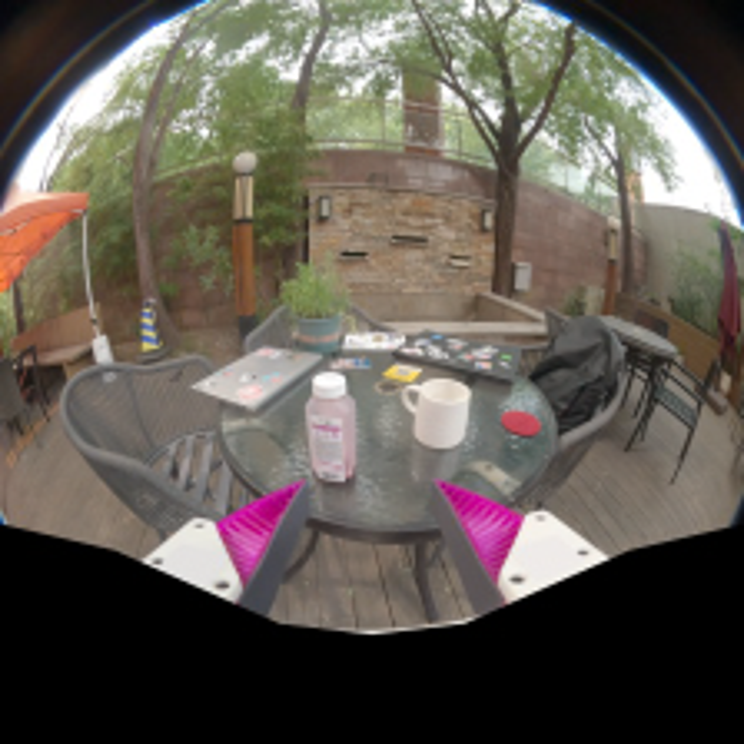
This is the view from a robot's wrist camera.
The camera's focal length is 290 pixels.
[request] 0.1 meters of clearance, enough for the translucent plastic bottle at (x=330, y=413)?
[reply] Yes
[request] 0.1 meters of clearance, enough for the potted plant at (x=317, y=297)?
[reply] No
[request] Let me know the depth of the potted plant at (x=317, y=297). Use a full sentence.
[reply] The range from the camera to the potted plant at (x=317, y=297) is 0.803 meters.
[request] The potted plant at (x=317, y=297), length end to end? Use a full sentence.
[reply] From one end to the other, the potted plant at (x=317, y=297) is roughly 0.268 meters.
